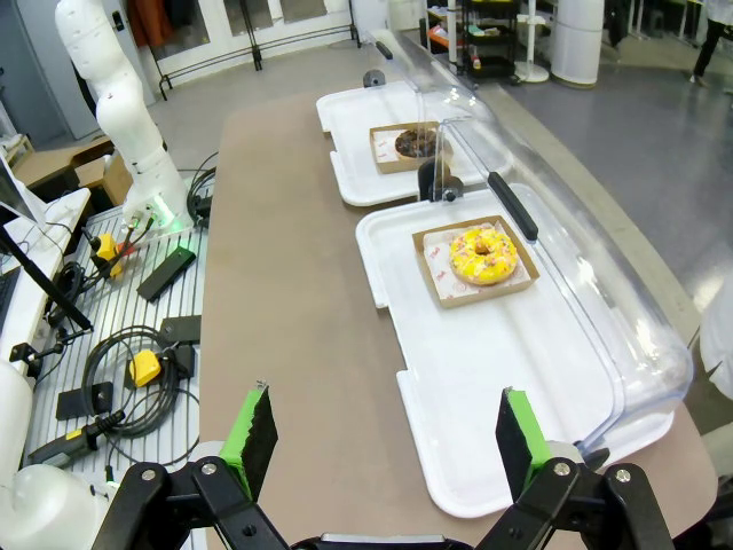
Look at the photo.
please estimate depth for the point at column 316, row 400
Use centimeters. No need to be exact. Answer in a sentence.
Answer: Measured from the camera, the point at column 316, row 400 is 49 centimeters away.
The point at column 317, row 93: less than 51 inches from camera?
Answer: Yes
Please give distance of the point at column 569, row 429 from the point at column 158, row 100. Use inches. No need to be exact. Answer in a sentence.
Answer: Taking depth into account, the point at column 569, row 429 and the point at column 158, row 100 are 167 inches apart.
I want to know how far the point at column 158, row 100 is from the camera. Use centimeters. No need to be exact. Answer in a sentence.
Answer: From the lens, the point at column 158, row 100 is about 342 centimeters away.
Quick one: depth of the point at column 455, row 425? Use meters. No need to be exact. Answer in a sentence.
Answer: In this image, the depth of the point at column 455, row 425 is roughly 0.44 meters.
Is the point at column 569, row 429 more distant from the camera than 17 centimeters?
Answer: Yes
